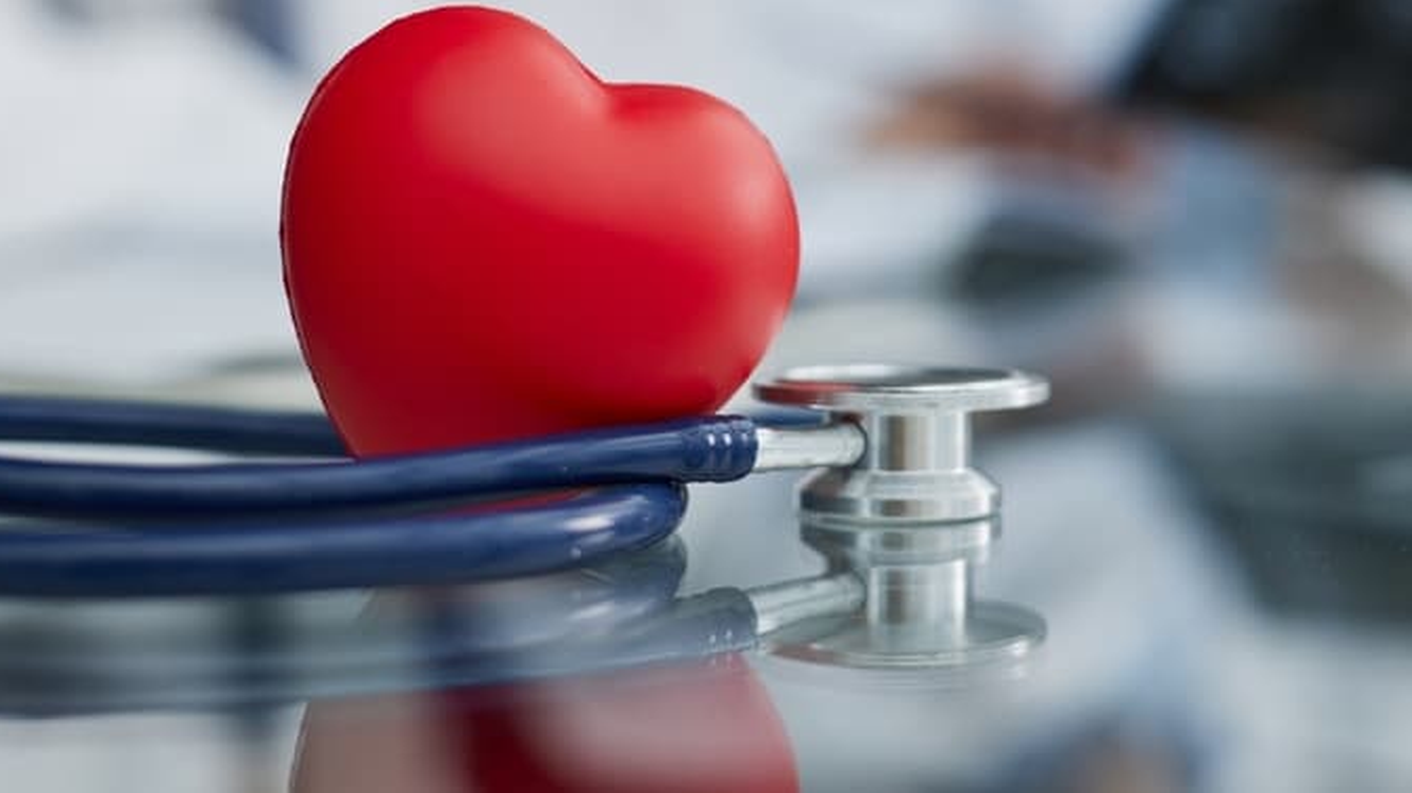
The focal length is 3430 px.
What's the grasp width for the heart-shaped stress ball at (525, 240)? 3.2 inches
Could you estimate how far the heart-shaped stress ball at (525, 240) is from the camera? 20.9 inches
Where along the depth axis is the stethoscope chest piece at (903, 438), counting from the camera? 21.5 inches
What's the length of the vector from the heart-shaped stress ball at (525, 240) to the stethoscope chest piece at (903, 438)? 2.7 inches
